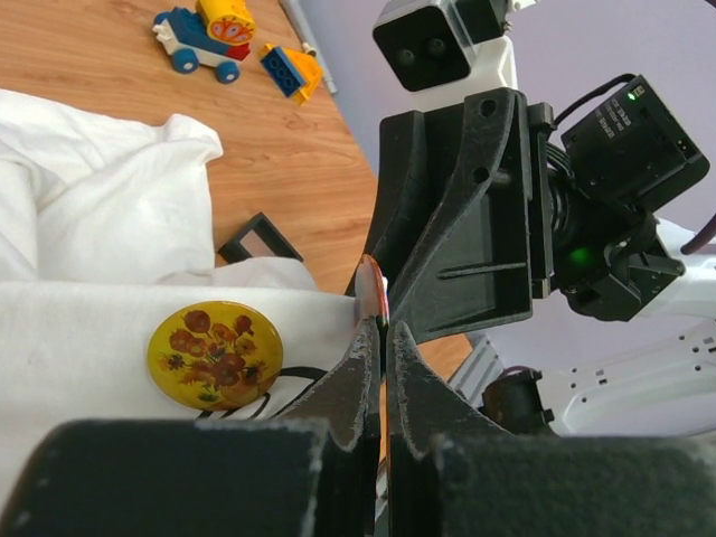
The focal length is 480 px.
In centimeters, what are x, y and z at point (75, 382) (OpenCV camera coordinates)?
(-10.1, 4.1, 17.9)

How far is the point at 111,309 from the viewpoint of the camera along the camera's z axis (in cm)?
17.4

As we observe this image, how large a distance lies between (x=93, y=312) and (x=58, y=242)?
0.22 metres

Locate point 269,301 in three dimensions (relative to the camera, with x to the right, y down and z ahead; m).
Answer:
(-0.032, 0.012, 0.176)

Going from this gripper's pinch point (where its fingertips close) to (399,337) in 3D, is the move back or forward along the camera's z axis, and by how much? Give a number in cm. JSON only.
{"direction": "back", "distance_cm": 2.2}

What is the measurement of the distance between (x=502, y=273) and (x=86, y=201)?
33.0 centimetres

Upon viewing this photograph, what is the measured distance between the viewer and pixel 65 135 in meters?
0.40

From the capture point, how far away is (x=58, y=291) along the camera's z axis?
0.17 m

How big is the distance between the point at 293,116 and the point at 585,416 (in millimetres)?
544

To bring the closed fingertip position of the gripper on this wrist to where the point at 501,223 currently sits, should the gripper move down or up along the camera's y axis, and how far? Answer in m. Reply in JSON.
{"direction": "up", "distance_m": 0.038}

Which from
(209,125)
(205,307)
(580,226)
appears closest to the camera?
(205,307)

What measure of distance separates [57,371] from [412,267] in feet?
0.43

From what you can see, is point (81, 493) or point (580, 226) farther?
point (580, 226)

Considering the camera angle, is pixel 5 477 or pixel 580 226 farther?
pixel 580 226

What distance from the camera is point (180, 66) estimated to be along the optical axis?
543 millimetres

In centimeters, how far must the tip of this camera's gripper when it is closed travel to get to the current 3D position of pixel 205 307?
6.6

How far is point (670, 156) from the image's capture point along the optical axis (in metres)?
0.24

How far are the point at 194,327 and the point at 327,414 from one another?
108 mm

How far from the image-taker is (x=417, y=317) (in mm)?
178

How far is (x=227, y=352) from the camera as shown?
0.579ft

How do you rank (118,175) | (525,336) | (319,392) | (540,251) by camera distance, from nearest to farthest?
(319,392)
(540,251)
(118,175)
(525,336)

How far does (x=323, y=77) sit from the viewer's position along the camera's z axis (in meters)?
0.85

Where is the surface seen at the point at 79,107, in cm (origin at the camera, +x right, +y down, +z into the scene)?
(-23.5, -13.6, 42.4)

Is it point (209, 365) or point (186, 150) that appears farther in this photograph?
point (186, 150)

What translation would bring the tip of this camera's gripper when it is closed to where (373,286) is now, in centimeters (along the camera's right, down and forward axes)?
(-0.3, -1.2, 2.8)

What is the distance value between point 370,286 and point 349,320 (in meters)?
0.02

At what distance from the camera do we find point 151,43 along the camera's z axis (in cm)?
53.8
